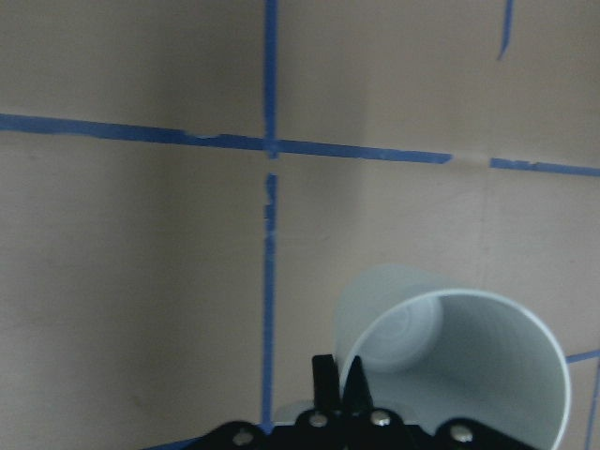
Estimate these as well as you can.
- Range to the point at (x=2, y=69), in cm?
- 25.3 cm, roughly.
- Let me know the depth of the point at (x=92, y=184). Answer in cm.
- It's 28.5 cm away.
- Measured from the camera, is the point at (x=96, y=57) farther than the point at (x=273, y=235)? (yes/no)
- no
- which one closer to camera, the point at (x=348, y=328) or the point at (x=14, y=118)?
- The point at (x=348, y=328).
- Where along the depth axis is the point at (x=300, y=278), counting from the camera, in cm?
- 36.6 cm from the camera.
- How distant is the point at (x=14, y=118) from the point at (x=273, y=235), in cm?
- Estimated: 18.8 cm.
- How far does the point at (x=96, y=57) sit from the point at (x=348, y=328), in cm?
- Around 23.1 cm, point to point.
